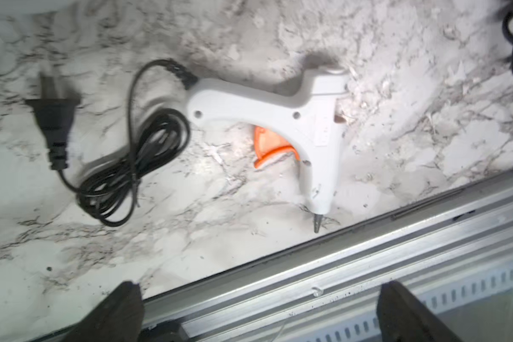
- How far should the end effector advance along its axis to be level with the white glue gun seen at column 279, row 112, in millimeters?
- 103 millimeters
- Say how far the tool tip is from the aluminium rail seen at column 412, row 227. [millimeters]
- 214 millimeters
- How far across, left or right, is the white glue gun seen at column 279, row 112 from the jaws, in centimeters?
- right by 1.6 centimeters
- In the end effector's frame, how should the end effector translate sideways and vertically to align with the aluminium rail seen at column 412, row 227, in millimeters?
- right by 140 millimeters; down by 97 millimeters
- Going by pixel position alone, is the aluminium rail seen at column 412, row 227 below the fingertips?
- no
